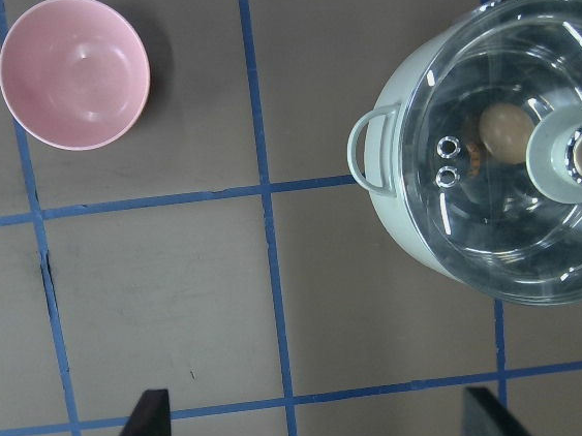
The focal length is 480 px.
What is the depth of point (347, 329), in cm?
52.4
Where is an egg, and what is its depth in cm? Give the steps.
Position in the image: (506, 125)
Endpoints: (497, 158), (512, 104)
Apparent size = sqrt((512 - 497)^2 + (158 - 104)^2) = 56 px
Physical size ≈ 4.9 cm
Distance = focal length * physical size / apparent size = 480 * 4.9 / 56 = 42.0 cm
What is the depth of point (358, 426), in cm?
54.0
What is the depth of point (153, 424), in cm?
12.7
